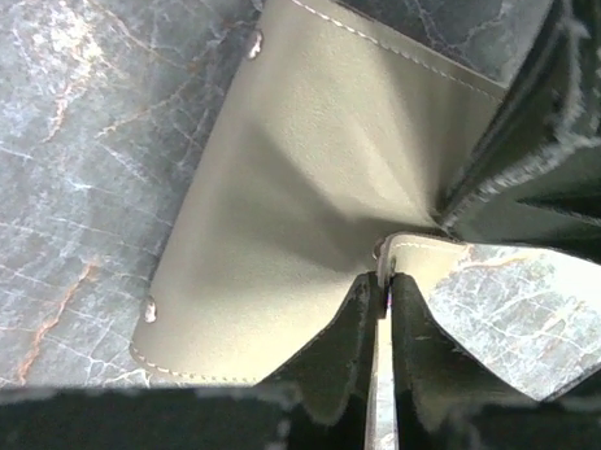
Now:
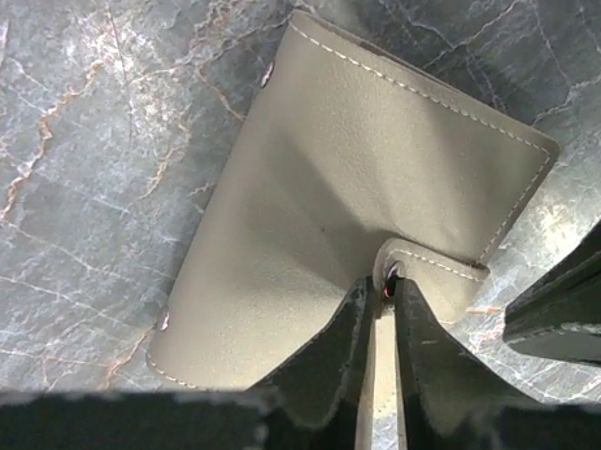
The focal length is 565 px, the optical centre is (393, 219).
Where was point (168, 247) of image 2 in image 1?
[81, 195]
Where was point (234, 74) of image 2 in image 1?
out of view
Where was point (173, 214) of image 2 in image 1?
[82, 158]
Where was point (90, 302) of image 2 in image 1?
[3, 262]
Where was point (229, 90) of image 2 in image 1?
[126, 13]
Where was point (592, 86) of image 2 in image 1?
out of view
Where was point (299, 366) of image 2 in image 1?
on the gripper
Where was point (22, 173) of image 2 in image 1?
out of view
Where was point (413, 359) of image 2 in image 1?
on the gripper
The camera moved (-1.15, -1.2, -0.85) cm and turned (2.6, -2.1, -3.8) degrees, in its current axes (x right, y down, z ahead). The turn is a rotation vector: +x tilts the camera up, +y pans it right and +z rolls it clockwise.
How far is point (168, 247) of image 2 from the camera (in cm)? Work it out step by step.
In image 1: (81, 195)
Lens distortion: small
With the camera's turn undone = (81, 195) rotated by (-2.6, 2.1, 3.8) degrees = (109, 201)
Disparity in x = 109 - 168 = -59 px
Pixels from centre = 109 - 393 = -284 px
Depth = (focal length * move right - pixels from centre * move ahead) / disparity = (565 * (-1.15) - (-284) * (-0.85)) / (-59) = (-649.75 - 241.4) / (-59) = -891.15 / (-59) = 15.1 cm
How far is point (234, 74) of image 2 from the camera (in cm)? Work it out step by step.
In image 1: out of view, so can't triangulate
Depth by eye ~ 13.3 cm
